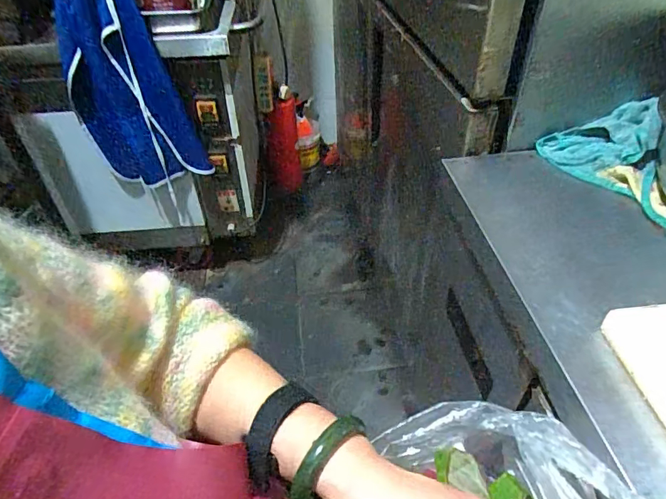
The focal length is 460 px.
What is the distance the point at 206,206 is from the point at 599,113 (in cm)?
102.9

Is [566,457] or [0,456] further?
[566,457]

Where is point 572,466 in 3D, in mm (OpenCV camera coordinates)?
(165, 149, 312)

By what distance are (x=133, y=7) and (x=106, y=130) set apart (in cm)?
29.2

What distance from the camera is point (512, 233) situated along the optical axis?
0.48 m

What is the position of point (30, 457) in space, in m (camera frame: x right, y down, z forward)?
(-0.133, 0.091, 0.199)

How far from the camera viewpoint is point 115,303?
32.1 cm

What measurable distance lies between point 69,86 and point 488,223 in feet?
3.34

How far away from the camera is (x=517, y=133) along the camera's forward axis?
59.2 centimetres

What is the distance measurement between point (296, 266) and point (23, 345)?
1.36 metres

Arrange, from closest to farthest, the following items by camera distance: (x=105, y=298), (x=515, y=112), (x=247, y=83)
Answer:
(x=105, y=298)
(x=515, y=112)
(x=247, y=83)

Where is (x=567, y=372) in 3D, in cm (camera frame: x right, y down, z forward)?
(18.7, 9.8, 36.3)

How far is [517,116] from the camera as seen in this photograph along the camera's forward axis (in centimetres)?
57.9

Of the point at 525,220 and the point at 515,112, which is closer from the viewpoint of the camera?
the point at 525,220

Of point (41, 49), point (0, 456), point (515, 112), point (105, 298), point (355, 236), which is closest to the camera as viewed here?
point (0, 456)

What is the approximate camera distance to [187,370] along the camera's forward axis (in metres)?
0.35

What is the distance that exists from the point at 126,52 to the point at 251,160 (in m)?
0.59

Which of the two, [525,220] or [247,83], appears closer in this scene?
[525,220]

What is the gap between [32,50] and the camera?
99.9 cm

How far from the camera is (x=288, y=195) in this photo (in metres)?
1.75

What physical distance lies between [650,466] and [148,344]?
1.197 ft

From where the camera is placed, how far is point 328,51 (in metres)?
1.56

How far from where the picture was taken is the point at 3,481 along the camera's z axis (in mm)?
189
